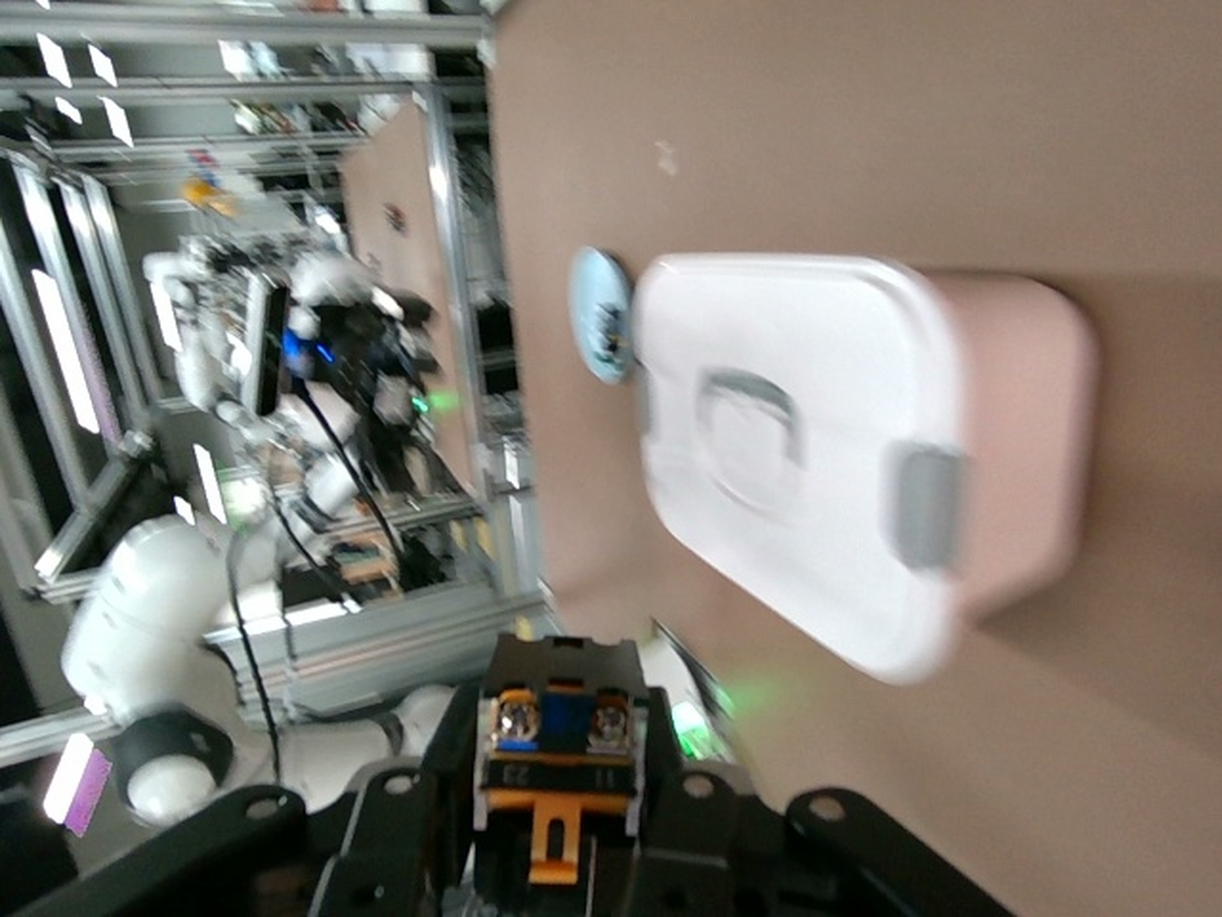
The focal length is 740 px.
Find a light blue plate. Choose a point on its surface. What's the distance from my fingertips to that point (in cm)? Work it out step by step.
Where the fingertips would meet: pixel (567, 730), depth ≈ 16.4 cm
Light blue plate: pixel (600, 291), depth ≈ 105.4 cm
Forward = object depth − fingertip depth = 105.4 − 16.4 = 89.0 cm
Right of the fingertips ≈ -1.1 cm
Down from the fingertips ≈ -30.2 cm
Straight-line distance = √(forward² + right² + down²) = √(89.0² + (-1.1)² + (-30.2)²) = 94.0 cm
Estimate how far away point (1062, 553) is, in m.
0.46
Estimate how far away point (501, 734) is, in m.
0.12
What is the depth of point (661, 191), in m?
0.86
